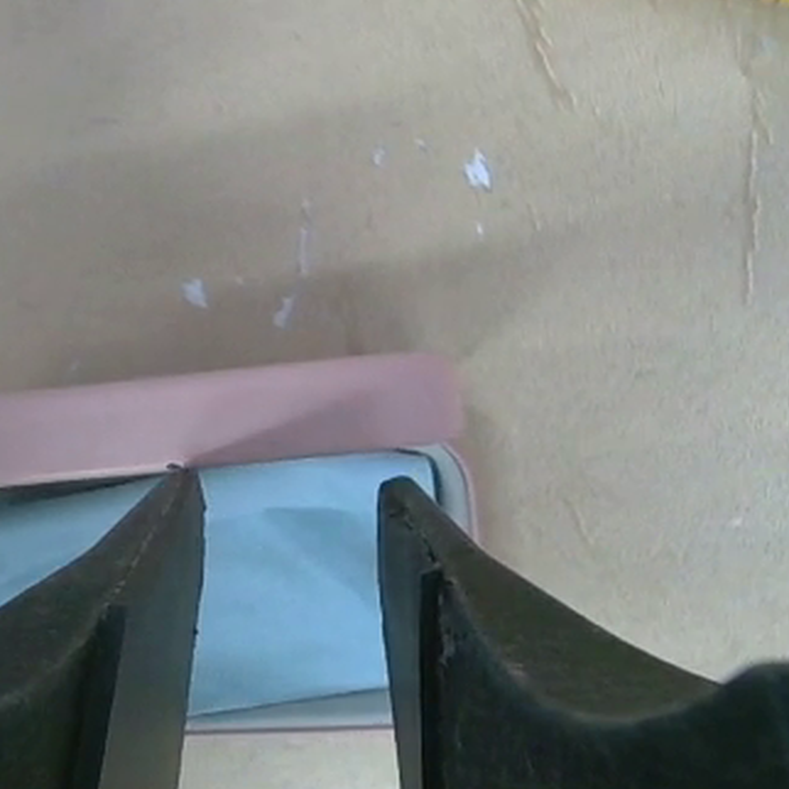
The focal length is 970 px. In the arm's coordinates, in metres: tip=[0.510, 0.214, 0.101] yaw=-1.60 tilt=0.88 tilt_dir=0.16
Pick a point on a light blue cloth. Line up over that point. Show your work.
Light blue cloth: at (290, 608)
Going straight down, the gripper lands at: (355, 464)
Error right in the image ≈ -0.016 m
Error up in the image ≈ -0.033 m
Image right, in the arm's axes = (cos(yaw), sin(yaw)) = (cos(-1.60), sin(-1.60)) = (-0.029, -1.000)
Image up, in the arm's axes = (-sin(yaw), cos(yaw)) = (1.000, -0.029)
Move = error right × image right + error up × image up = -0.016 × (-0.029, -1.000) + (-0.033) × (1.000, -0.029) = (-0.033, 0.017) m
Goal = tip + move = (0.510, 0.214) + (-0.033, 0.017) = (0.477, 0.231) m
Length of the move = √((-0.033)² + 0.017²) = 0.037 m
Lined up already (within 0.02 m)? 0.037 ≥ 0.02, so no
